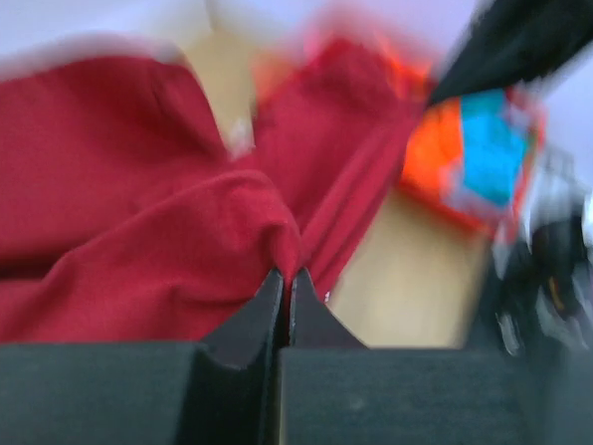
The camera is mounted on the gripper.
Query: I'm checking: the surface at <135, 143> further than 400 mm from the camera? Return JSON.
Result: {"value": false}
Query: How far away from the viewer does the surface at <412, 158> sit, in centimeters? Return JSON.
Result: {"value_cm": 56.2}
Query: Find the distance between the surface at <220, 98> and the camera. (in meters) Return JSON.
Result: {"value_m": 0.595}
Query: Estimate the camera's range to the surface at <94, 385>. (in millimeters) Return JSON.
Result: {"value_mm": 32}
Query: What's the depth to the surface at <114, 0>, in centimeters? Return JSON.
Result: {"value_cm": 65.1}
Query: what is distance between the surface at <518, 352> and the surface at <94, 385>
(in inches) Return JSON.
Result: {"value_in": 22.3}
